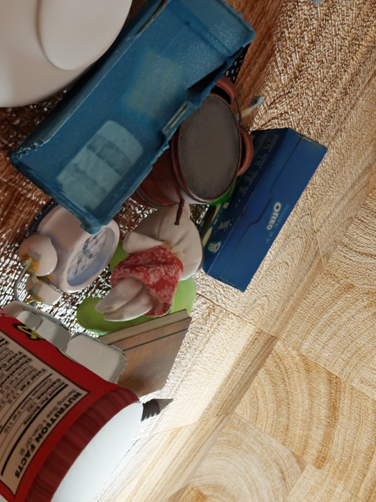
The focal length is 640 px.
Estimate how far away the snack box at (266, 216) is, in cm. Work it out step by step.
Opposite edges: (294, 129), (209, 277)
Actual size: about 22.4 cm
Apparent size = sqrt((294 - 209)^2 + (277 - 129)^2) = 171 px
Distance from the camera = focal length * actual size / apparent size = 640 * 22.4 / 171 = 83.8 cm
